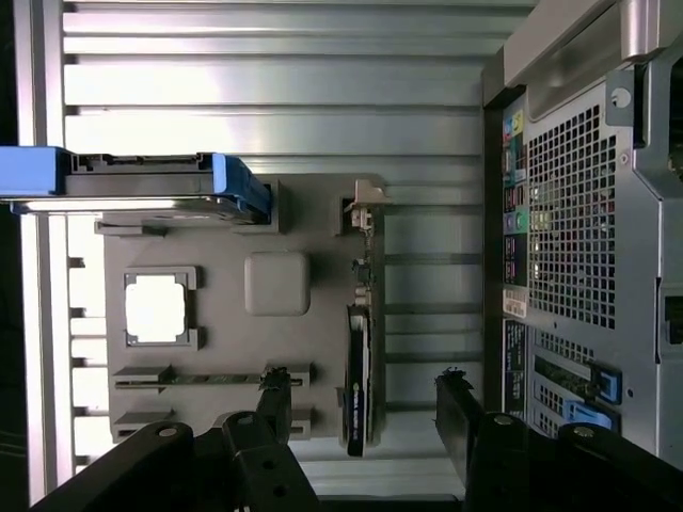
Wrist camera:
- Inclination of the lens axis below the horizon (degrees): 89°
